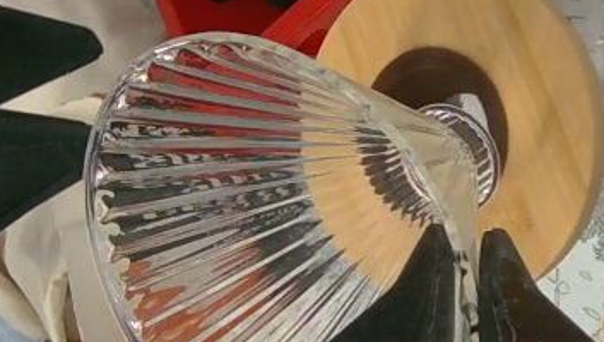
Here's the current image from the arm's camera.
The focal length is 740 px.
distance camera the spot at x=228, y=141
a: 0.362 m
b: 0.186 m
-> b
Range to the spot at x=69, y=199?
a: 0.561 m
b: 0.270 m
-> a
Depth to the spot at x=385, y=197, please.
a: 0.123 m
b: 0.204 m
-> b
